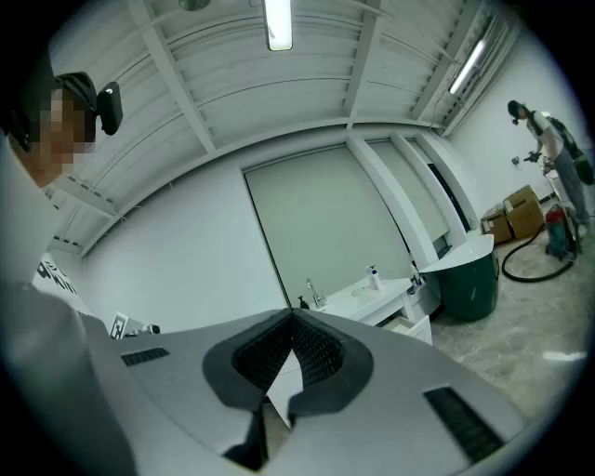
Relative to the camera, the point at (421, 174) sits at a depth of one hundred fifty-nine centimetres.
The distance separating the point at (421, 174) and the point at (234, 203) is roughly two hundred fifty-eight centimetres.
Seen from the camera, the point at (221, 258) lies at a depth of one hundred eighteen centimetres.
